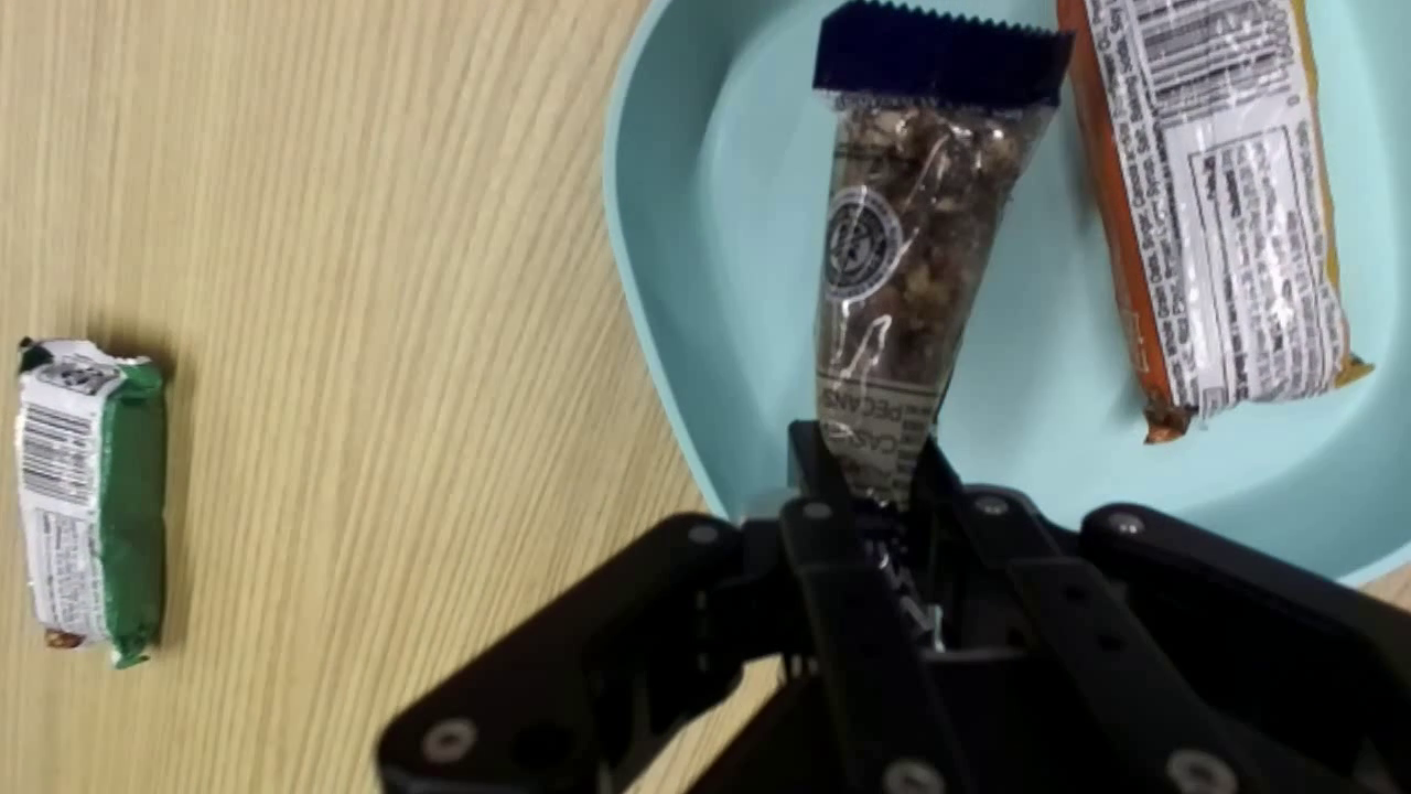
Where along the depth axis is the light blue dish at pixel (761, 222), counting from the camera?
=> Around 21.7 cm.
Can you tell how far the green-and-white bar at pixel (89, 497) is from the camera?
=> It's 27.0 cm away.
